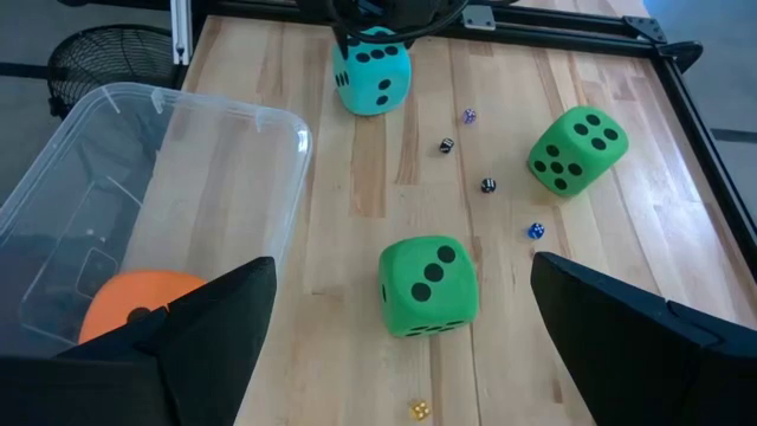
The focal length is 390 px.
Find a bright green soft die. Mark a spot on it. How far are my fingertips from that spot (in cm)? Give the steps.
Where the fingertips would meet: pixel (414, 276), depth ≈ 10.9 cm
Bright green soft die: pixel (427, 270), depth ≈ 34.0 cm
Ahead = object depth − fingertip depth = 34.0 − 10.9 = 23.1 cm
Right of the fingertips ≈ 3.4 cm
Down from the fingertips ≈ 3.4 cm
Straight-line distance = √(ahead² + right² + down²) = √(23.1² + 3.4² + 3.4²) = 23.6 cm
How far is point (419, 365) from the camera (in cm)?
37.6
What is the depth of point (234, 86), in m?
0.52
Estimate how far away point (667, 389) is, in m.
0.06
